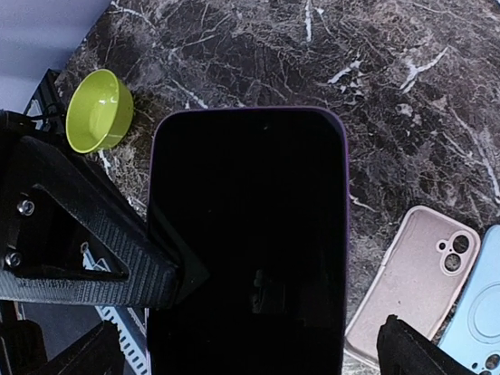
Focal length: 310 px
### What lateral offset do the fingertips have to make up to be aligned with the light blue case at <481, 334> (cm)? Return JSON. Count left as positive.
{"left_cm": -20.4}

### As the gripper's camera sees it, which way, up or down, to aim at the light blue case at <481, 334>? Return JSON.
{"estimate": "down"}

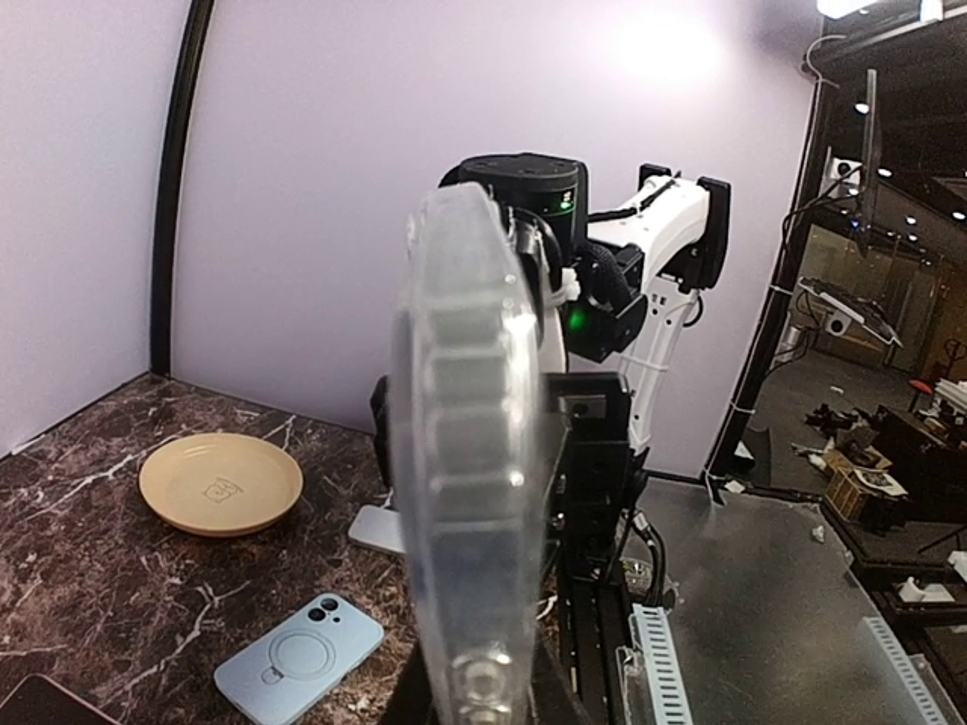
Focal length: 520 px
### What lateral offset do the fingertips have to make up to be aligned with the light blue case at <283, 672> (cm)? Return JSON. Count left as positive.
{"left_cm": 15.5}

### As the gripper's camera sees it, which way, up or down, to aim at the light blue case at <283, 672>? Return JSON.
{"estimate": "down"}

